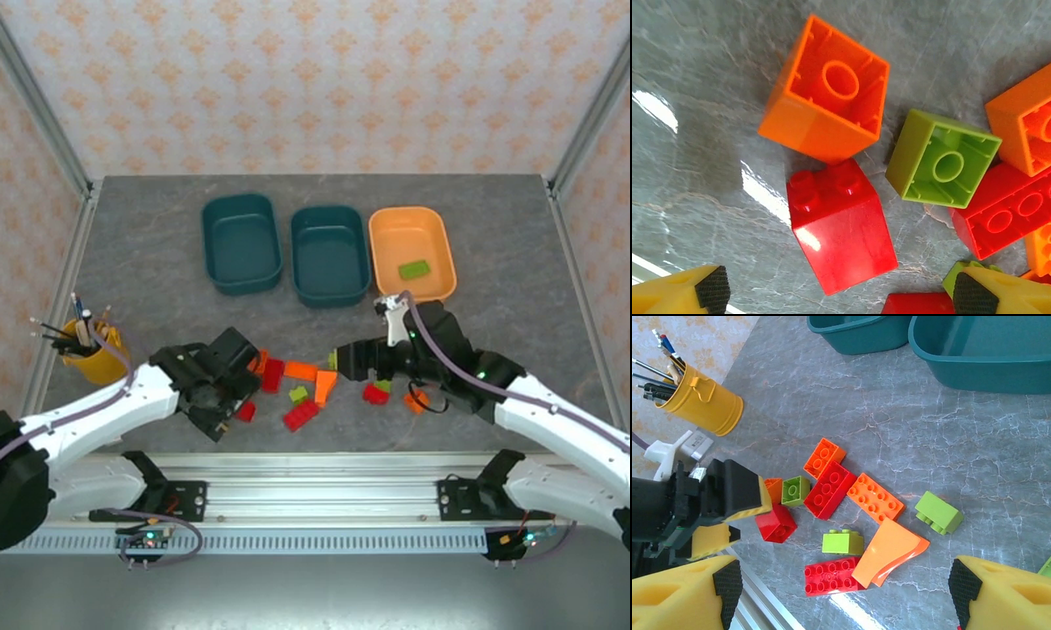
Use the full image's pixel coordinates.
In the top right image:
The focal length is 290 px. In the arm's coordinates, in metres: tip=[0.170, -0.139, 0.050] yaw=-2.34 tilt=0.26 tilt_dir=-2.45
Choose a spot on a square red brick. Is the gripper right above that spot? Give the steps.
Square red brick: pixel (841, 225)
Spot straight below the gripper: (832, 255)
Offset right in the picture ≈ 0.003 m
Offset up in the picture ≈ 0.013 m
Picture right, in the arm's axes = (cos(yaw), sin(yaw)) = (cos(-2.34), sin(-2.34)) = (-0.696, -0.718)
Picture up, in the arm's axes = (-sin(yaw), cos(yaw)) = (0.718, -0.696)
Move = offset right × picture right + offset up × picture up = 0.003 × (-0.696, -0.718) + 0.013 × (0.718, -0.696) = (0.007, -0.011) m
Goal = tip + move = (0.170, -0.139) + (0.007, -0.011) = (0.177, -0.150) m
Length of the move = √(0.007² + (-0.011)²) = 0.013 m
Lined up (within 0.02 m)? 0.013 < 0.02, so yes
